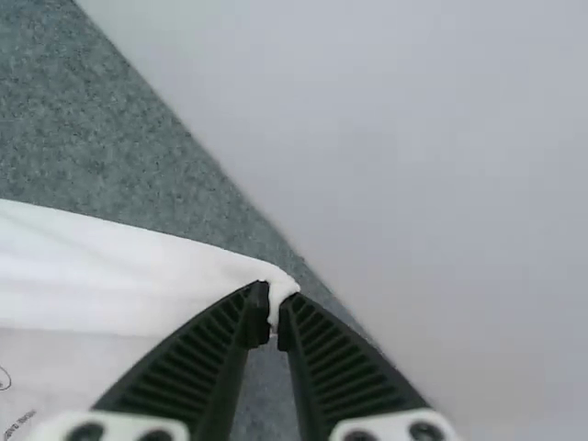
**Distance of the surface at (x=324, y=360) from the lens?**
96 mm

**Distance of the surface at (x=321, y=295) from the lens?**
479 mm

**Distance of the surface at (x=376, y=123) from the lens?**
350 mm

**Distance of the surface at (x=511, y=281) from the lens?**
407 mm

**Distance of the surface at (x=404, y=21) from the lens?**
293 mm

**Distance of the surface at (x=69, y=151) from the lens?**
332 mm

